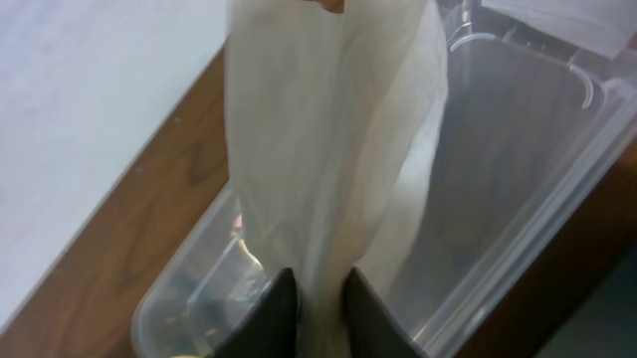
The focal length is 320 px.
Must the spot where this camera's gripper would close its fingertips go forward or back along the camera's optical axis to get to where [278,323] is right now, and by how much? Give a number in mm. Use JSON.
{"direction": "back", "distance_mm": 31}

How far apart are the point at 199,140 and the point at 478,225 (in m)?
0.287

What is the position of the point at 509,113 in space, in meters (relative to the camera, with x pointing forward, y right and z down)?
(0.234, 0.141, -0.046)

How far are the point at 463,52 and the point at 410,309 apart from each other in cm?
20.3

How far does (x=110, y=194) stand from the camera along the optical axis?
15.21 inches

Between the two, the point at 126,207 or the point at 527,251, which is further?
the point at 126,207

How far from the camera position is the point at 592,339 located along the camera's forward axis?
0.608 feet

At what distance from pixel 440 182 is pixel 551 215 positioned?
72 millimetres

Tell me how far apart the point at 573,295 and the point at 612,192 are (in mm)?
69

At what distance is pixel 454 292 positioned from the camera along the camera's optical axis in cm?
21.9

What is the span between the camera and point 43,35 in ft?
0.855

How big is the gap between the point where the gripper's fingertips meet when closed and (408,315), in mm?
159

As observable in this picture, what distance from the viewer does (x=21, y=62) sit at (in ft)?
0.859

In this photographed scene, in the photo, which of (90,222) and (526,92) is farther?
(90,222)

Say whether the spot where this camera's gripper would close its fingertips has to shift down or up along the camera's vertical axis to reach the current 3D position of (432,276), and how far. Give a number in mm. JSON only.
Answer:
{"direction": "down", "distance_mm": 35}

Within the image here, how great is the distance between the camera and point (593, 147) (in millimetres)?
208

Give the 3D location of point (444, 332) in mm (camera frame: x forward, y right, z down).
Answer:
(216, 87, 105)

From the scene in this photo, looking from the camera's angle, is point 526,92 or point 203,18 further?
point 203,18

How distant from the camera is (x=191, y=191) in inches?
13.55

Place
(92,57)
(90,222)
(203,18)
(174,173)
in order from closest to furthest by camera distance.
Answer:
(92,57)
(203,18)
(174,173)
(90,222)

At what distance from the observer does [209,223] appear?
319 millimetres

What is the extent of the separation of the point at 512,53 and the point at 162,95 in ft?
1.112

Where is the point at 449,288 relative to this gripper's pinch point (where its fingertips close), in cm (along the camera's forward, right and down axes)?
(12.6, 9.2, 4.2)

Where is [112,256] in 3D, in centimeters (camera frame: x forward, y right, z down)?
(36.8, -23.3, 9.0)

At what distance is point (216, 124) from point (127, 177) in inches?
5.33

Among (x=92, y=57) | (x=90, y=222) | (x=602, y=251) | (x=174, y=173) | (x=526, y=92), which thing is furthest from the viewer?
(x=90, y=222)

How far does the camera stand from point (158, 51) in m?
0.326
